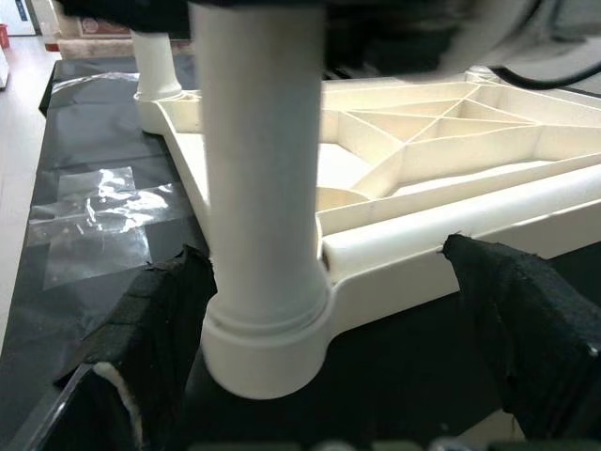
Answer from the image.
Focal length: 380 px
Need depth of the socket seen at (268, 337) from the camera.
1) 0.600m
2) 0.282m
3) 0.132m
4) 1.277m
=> 3)
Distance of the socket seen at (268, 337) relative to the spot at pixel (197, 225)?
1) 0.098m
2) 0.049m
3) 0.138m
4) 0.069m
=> 3)
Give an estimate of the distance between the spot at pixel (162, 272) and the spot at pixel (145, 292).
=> 0.008m
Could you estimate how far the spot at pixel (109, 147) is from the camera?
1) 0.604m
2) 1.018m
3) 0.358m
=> 3)
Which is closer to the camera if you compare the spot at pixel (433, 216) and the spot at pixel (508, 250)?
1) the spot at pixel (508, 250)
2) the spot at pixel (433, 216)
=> 1)
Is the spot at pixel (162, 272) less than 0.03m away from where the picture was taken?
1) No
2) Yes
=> 1)
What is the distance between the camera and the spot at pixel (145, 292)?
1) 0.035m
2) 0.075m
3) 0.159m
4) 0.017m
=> 2)
